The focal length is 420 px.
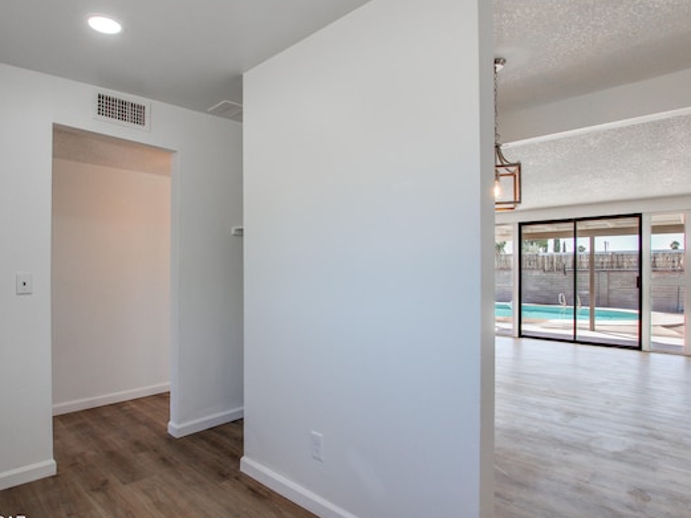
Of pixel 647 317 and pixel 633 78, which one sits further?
pixel 647 317

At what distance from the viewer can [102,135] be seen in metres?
2.89

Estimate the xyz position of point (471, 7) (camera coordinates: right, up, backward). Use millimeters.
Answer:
(476, 955, -1621)

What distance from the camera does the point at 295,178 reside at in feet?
7.76

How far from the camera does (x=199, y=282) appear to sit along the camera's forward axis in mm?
3327

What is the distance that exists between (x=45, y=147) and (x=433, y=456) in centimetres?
287

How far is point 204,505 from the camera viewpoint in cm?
224

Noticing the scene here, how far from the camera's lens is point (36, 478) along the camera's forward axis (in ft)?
8.20

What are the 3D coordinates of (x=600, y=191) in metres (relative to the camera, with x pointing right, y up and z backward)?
(3.85, 1.02, -6.47)

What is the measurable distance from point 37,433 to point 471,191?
114 inches

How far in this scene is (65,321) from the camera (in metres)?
3.81

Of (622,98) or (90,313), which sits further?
(90,313)

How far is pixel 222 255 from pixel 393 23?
2266 mm

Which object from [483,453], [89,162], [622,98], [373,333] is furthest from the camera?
[89,162]

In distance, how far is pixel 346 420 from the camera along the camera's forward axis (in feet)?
6.77

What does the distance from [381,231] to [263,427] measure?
147 cm

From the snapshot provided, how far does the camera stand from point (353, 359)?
2.04m

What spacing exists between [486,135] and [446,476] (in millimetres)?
1349

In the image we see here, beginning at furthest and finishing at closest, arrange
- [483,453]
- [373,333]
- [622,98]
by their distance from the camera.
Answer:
[622,98] → [373,333] → [483,453]

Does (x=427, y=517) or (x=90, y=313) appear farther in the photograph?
(x=90, y=313)

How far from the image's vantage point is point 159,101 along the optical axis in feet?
10.2

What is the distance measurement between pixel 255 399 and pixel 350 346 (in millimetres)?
919

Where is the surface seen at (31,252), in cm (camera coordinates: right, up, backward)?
(-196, 4, -256)
